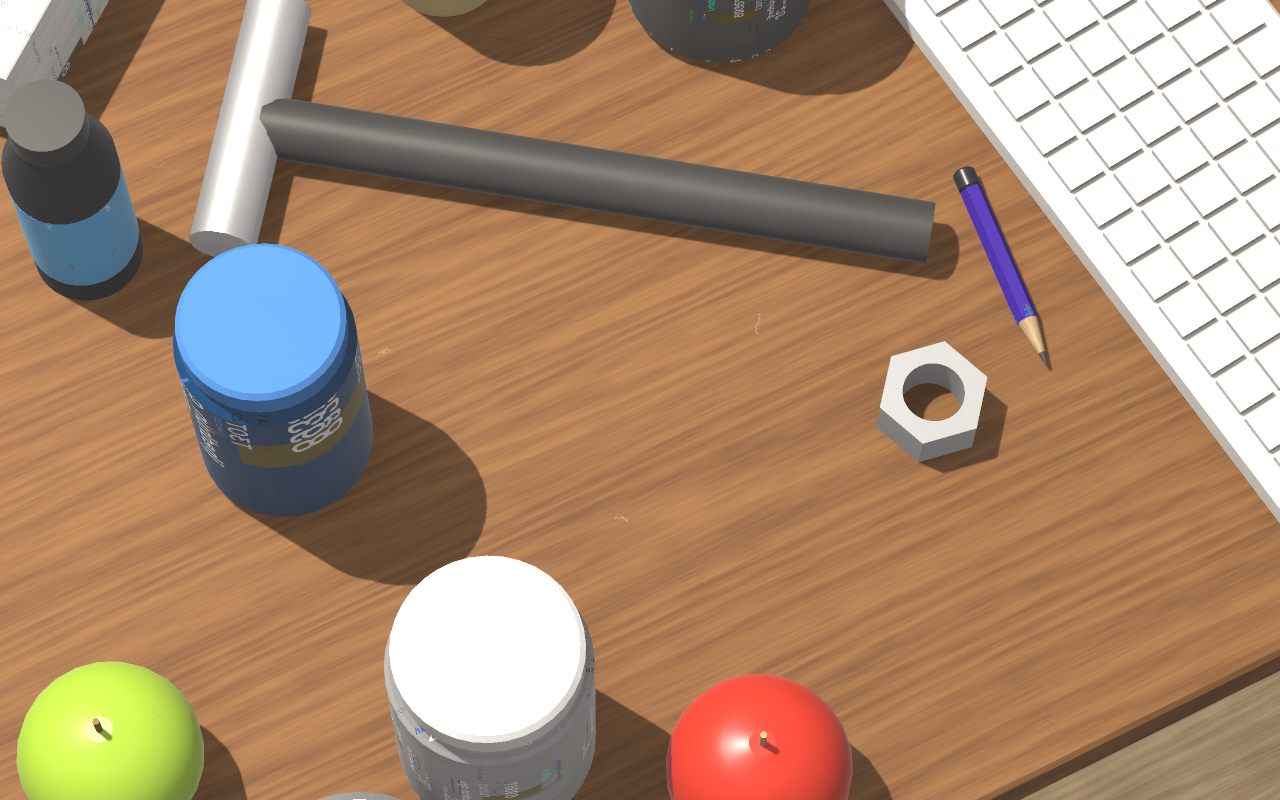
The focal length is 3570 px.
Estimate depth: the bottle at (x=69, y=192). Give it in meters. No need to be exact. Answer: Its depth is about 1.3 meters.
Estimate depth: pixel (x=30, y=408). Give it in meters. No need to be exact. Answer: Its depth is about 1.4 meters.
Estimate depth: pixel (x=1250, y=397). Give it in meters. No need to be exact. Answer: Its depth is about 1.4 meters.
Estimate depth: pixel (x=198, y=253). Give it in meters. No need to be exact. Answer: Its depth is about 1.4 meters.
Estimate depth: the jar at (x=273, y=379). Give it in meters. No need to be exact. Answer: Its depth is about 1.3 meters.
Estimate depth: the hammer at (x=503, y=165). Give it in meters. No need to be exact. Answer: Its depth is about 1.4 meters.
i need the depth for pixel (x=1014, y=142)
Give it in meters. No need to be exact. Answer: Depth: 1.4 meters.
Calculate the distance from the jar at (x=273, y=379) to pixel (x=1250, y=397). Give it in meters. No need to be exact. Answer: It's about 0.4 meters.
